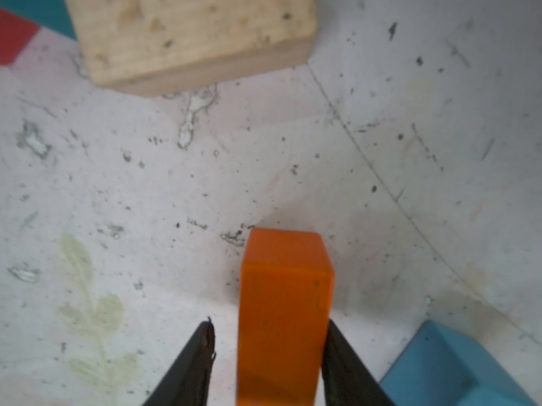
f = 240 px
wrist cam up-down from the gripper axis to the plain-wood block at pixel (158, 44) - 9.4 cm up.
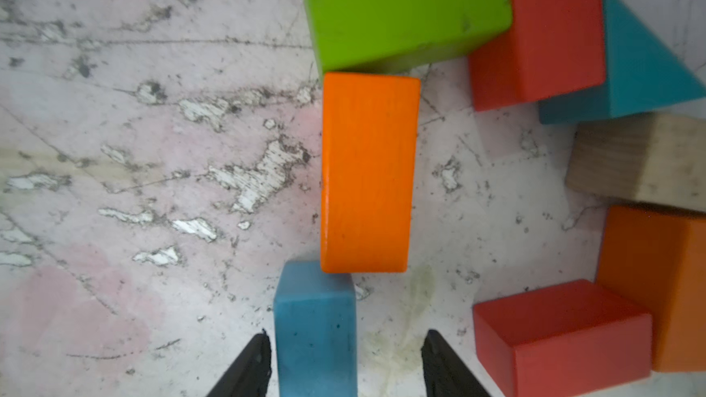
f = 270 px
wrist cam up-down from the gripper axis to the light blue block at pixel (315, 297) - 1.9 cm up.
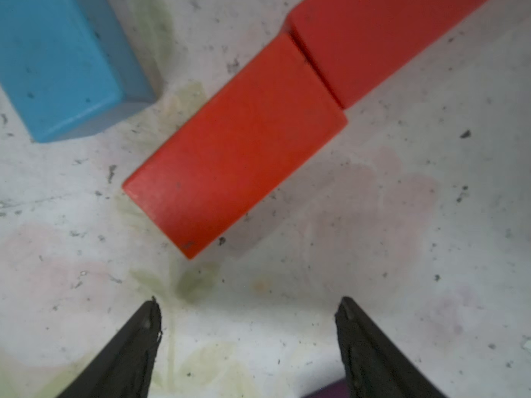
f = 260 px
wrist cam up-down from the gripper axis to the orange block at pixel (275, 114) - 6.9 cm up.
